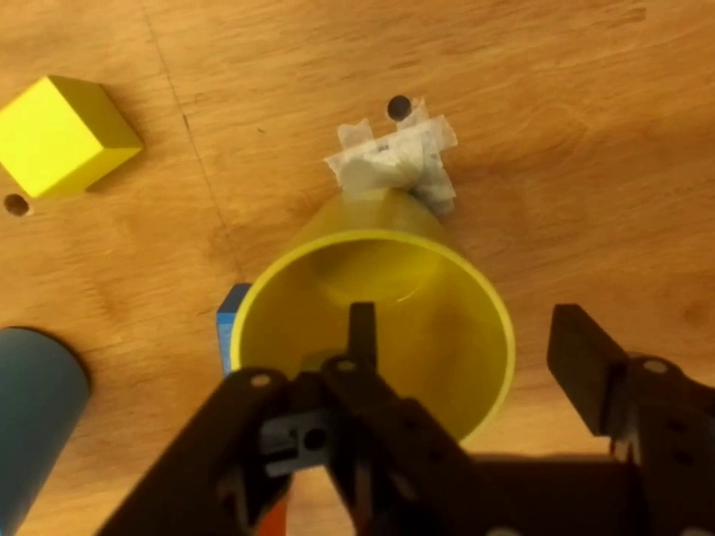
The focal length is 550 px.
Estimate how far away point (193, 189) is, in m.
0.219
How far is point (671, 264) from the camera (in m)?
0.224
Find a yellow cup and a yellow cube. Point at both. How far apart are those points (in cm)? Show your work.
Yellow cup: at (435, 335), depth ≈ 19.9 cm
Yellow cube: at (56, 142), depth ≈ 18.3 cm
Offset across the image ≈ 14.5 cm
Depth offset = 19.9 - 18.3 = 1.6 cm
Straight-line distance = √(offset across the image² + depth offset²) = √(14.5² + 1.6²) = 14.6 cm
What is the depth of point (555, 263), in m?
0.225
